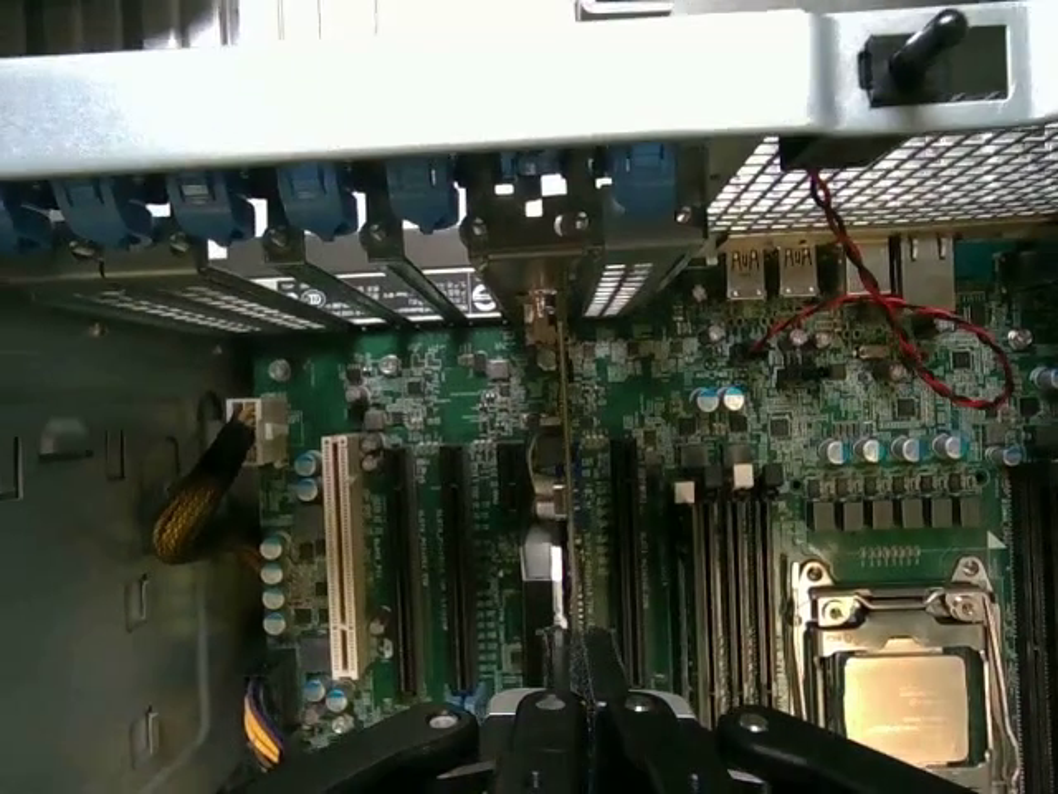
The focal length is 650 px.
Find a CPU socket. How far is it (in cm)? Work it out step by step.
Pixel: (901, 677)
Edge pixels: (796, 676), (1004, 674)
Size in pixels = √((1004 - 796)² + (676 - 674)²) = 208 px
True size ≈ 7.3 cm
Depth = focal length × true size / size in pixels = 650 × 7.3 / 208 = 22.8 cm
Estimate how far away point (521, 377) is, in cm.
24.0
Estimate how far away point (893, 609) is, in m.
0.23
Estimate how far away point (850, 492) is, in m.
0.23
